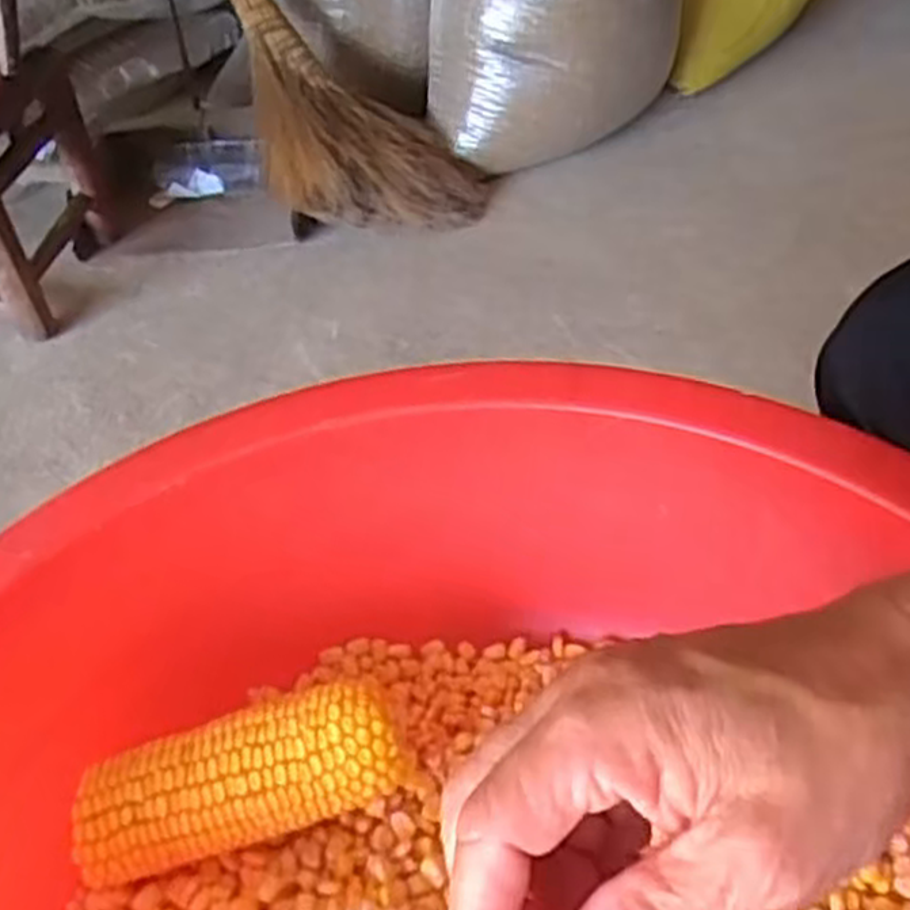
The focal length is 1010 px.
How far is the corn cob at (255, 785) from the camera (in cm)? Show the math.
Endpoints: (72, 826), (399, 736)
True size: about 14.3 cm
Size in the image = sqrt((399 - 72)^2 + (826 - 736)^2) = 339 px
Distance = focal length * true size / size in the image = 1010 * 14.3 / 339 = 42.6 cm
